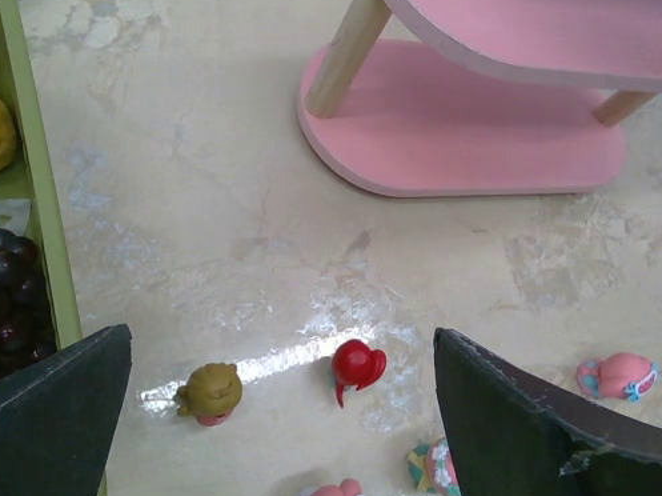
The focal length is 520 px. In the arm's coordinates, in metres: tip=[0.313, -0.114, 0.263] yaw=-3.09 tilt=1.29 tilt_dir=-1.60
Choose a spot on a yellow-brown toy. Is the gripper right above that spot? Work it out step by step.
Yellow-brown toy: pixel (212, 392)
Going straight down, the gripper lands at: (195, 430)
Gap right in the image ≈ 0.005 m
Gap up in the image ≈ 0.019 m
Image right, in the arm's axes = (cos(yaw), sin(yaw)) = (cos(-3.09), sin(-3.09)) = (-0.999, -0.052)
Image up, in the arm's axes = (-sin(yaw), cos(yaw)) = (0.052, -0.999)
Move = gap right × image right + gap up × image up = 0.005 × (-0.999, -0.052) + 0.019 × (0.052, -0.999) = (-0.004, -0.019) m
New position = tip + move = (0.313, -0.114) + (-0.004, -0.019) = (0.309, -0.133) m
Length of the move = √((-0.004)² + (-0.019)²) = 0.019 m
Lined up (within 0.02 m)? 0.019 < 0.02, so yes
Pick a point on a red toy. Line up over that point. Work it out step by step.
Red toy: pixel (357, 363)
Going straight down, the gripper lands at: (195, 430)
Gap right in the image ≈ 0.107 m
Gap up in the image ≈ 0.045 m
Image right, in the arm's axes = (cos(yaw), sin(yaw)) = (cos(-3.09), sin(-3.09)) = (-0.999, -0.052)
Image up, in the arm's axes = (-sin(yaw), cos(yaw)) = (0.052, -0.999)
Move = gap right × image right + gap up × image up = 0.107 × (-0.999, -0.052) + 0.045 × (0.052, -0.999) = (-0.105, -0.051) m
New position = tip + move = (0.313, -0.114) + (-0.105, -0.051) = (0.208, -0.165) m
Length of the move = √((-0.105)² + (-0.051)²) = 0.117 m
Lined up to begin with (within 0.02 m)? 0.117 ≥ 0.02, so no
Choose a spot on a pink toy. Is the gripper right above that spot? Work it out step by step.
Pink toy: pixel (624, 376)
Going straight down, the gripper lands at: (195, 430)
Gap right in the image ≈ 0.352 m
Gap up in the image ≈ 0.047 m
Image right, in the arm's axes = (cos(yaw), sin(yaw)) = (cos(-3.09), sin(-3.09)) = (-0.999, -0.052)
Image up, in the arm's axes = (-sin(yaw), cos(yaw)) = (0.052, -0.999)
Move = gap right × image right + gap up × image up = 0.352 × (-0.999, -0.052) + 0.047 × (0.052, -0.999) = (-0.349, -0.065) m
New position = tip + move = (0.313, -0.114) + (-0.349, -0.065) = (-0.036, -0.179) m
Length of the move = √((-0.349)² + (-0.065)²) = 0.355 m
Lined up (within 0.02 m)? 0.355 ≥ 0.02, so no
